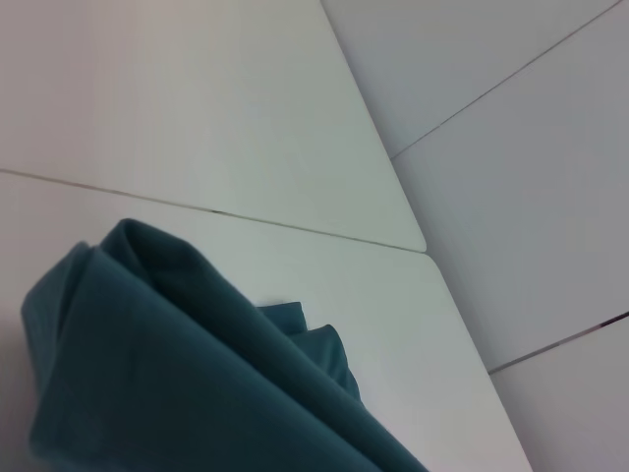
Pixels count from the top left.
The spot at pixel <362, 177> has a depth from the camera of 34.4 inches.
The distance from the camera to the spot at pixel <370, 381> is 24.5 inches.
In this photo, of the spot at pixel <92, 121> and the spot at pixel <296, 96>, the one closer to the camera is the spot at pixel <92, 121>.
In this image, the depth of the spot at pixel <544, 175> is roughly 34.2 inches.
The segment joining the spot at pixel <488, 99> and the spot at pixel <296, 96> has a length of 12.1 inches.
